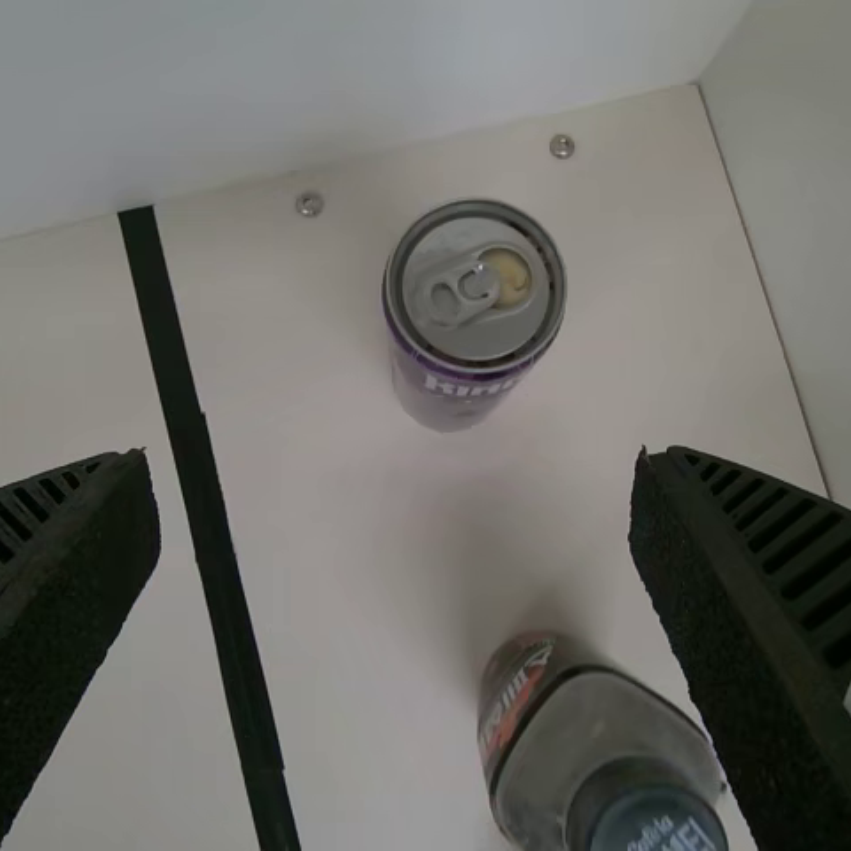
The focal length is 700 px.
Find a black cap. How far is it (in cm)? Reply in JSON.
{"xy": [633, 805], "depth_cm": 18.1}
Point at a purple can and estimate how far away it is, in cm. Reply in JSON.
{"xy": [476, 273], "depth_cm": 20.9}
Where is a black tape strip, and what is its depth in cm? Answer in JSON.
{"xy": [243, 681], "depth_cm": 33.6}
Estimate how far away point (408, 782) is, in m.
0.334
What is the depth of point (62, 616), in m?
0.084
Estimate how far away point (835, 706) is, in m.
0.063
